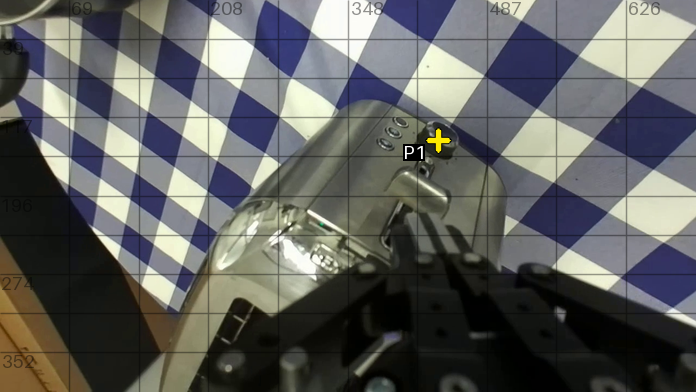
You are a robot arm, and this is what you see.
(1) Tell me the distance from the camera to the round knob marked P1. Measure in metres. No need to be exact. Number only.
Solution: 0.26
